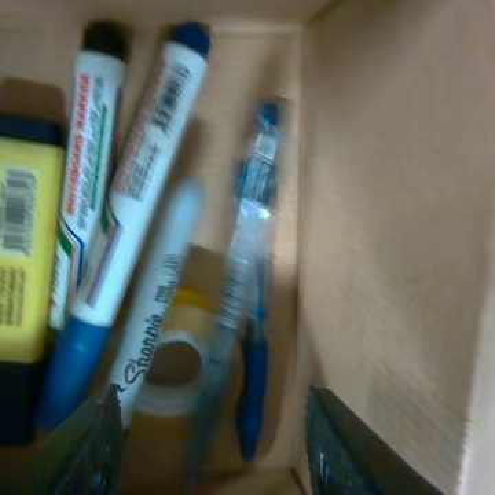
Left or right: where is the small tape roll relative to the jaws?
left

Do you know how far the fingertips are from the Sharpie? Measure in cm. Say it as you would aloud.
six centimetres

Along the gripper's axis, how far is the small tape roll ahead of the jaws? Measure in cm. Say it as you would aloud.
seven centimetres

From the wrist cam's point of view, where is the yellow highlighter relative to the gripper's aim, horizontally and vertically? Measure in cm. Say it as you would aloud.
left: seven centimetres, then up: one centimetre

How much approach distance remains between the fingertips and the blue pen? Measure in cm. Say it as you would aloud.
eight centimetres

How much does the wrist need to advance for the fingertips to be even with the yellow highlighter? Measure in cm. Say it as you would aloud.
six centimetres

